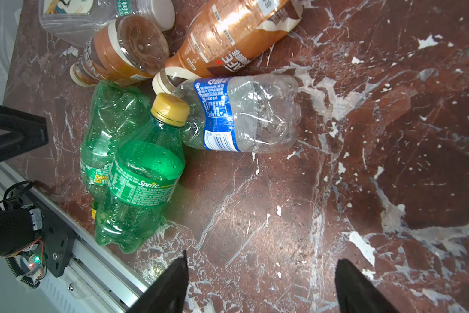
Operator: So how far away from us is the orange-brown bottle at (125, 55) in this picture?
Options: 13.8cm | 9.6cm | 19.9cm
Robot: 19.9cm
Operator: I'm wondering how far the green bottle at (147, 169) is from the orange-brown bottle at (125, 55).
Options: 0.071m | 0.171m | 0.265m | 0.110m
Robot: 0.110m
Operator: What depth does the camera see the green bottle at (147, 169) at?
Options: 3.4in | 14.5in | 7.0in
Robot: 7.0in
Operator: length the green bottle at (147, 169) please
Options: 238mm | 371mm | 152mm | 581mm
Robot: 152mm
